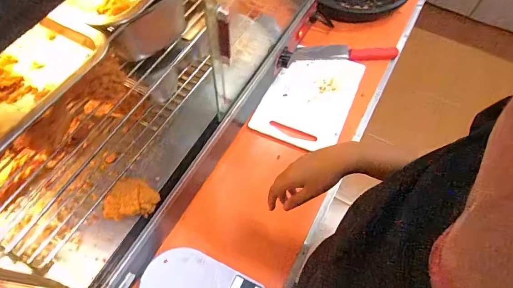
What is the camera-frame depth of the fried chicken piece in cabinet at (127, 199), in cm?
56.4
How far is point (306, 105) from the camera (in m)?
0.847
